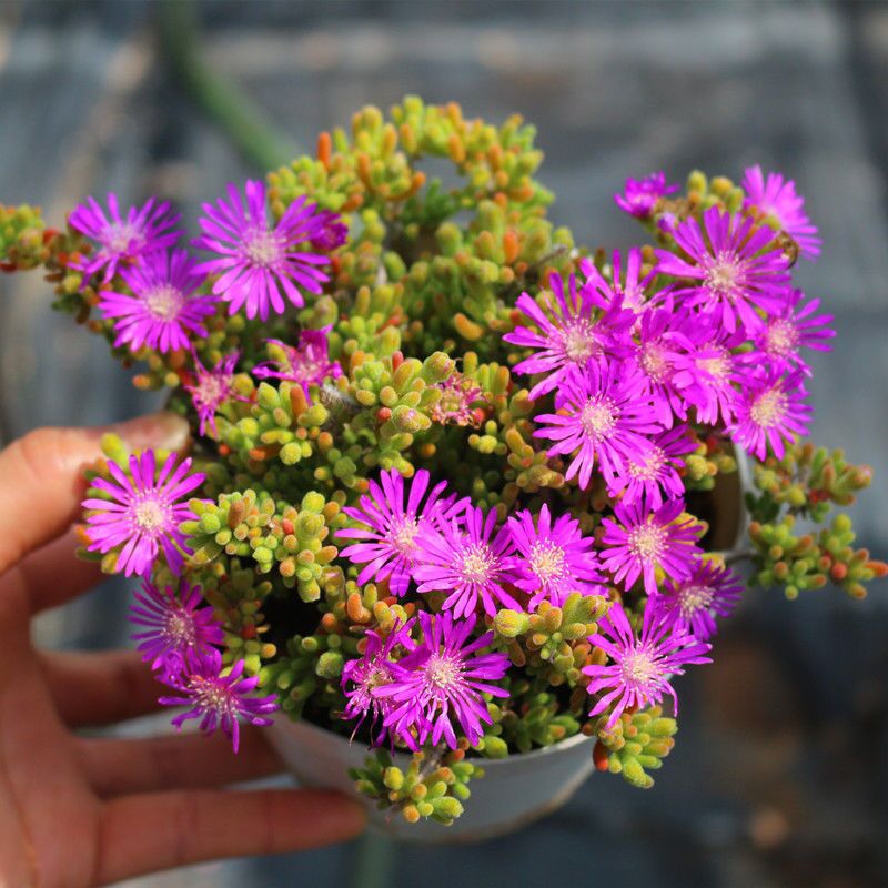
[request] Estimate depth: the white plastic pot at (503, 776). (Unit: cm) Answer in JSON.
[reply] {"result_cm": 34.9}
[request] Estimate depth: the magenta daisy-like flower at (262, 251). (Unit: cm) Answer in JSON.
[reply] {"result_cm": 34.4}
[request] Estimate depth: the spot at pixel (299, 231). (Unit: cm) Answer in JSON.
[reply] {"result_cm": 34.7}
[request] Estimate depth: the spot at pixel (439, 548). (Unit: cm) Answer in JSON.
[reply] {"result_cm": 31.2}
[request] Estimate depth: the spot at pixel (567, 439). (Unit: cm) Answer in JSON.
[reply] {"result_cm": 31.9}
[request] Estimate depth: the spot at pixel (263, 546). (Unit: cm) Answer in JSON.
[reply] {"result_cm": 31.6}
